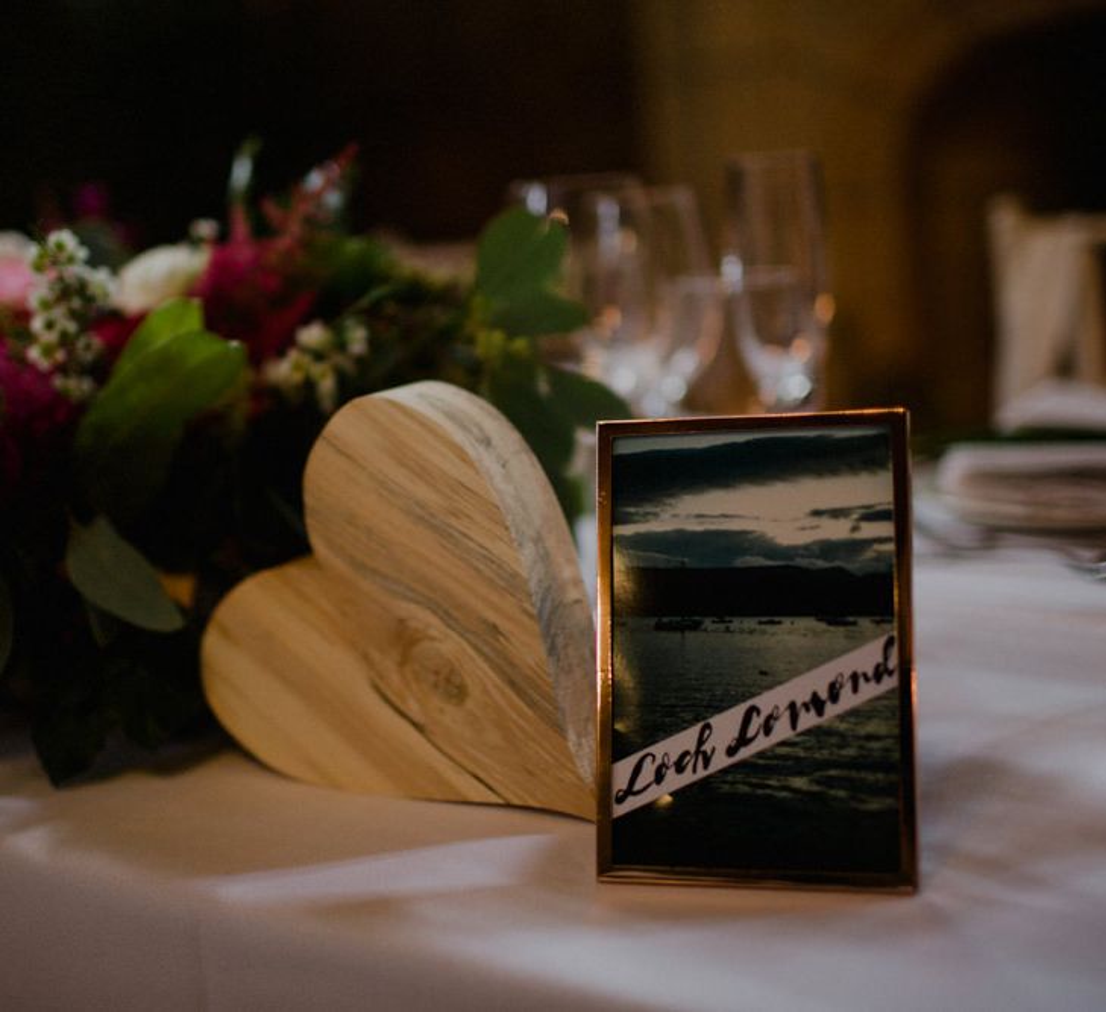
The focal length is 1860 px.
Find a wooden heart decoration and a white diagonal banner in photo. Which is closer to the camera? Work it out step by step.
Wooden heart decoration: pixel (417, 619), depth ≈ 74.2 cm
White diagonal banner in photo: pixel (754, 724), depth ≈ 65.5 cm
Compare the depths: 65.5 < 74.2
Closer: white diagonal banner in photo
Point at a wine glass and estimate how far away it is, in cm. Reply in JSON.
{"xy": [777, 275], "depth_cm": 105.3}
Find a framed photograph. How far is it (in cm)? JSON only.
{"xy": [757, 651], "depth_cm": 66.1}
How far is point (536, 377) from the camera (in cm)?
89.1
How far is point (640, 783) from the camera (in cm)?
65.7
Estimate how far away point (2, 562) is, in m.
0.807
